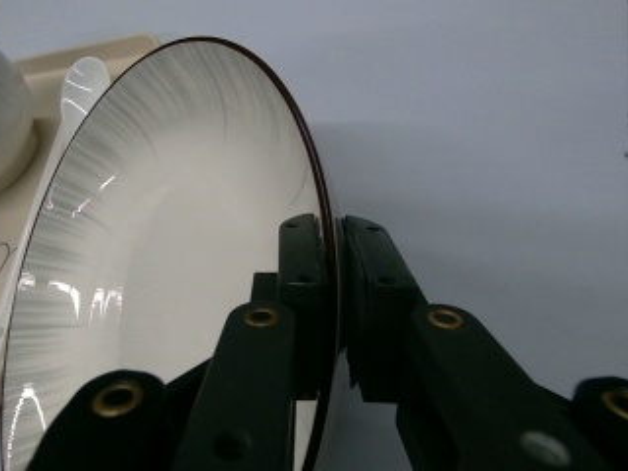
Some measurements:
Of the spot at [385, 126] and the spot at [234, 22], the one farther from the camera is the spot at [234, 22].
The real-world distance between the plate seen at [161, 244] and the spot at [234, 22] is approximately 6.4 inches.
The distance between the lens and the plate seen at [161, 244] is 7.7 inches.
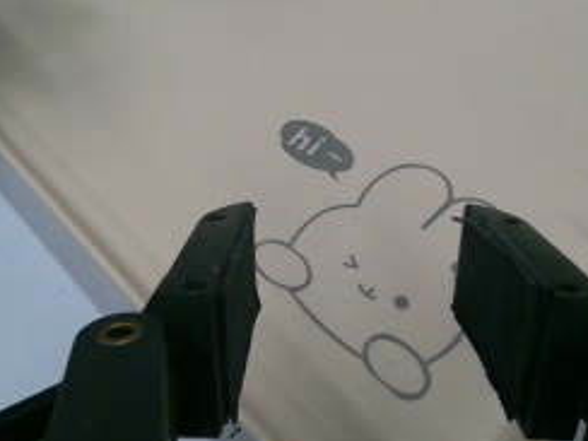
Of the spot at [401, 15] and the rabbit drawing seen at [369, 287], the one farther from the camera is the spot at [401, 15].
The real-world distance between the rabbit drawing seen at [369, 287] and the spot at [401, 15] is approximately 5.4 inches.
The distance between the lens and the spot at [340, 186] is 7.2 inches.
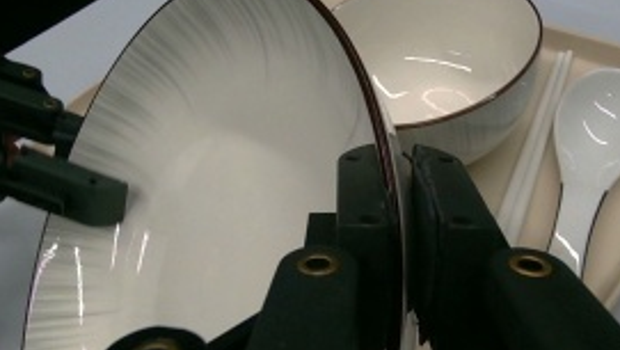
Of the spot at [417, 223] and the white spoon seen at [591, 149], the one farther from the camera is the white spoon seen at [591, 149].
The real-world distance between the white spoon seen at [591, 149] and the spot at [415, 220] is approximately 6.9 inches.
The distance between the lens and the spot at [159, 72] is 8.2 inches.
